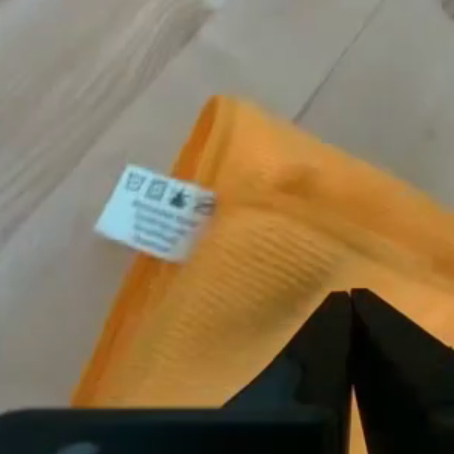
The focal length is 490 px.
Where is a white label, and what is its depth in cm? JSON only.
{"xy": [154, 214], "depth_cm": 13.8}
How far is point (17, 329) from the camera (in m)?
0.132
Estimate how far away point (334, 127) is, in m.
0.183
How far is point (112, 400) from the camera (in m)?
0.127
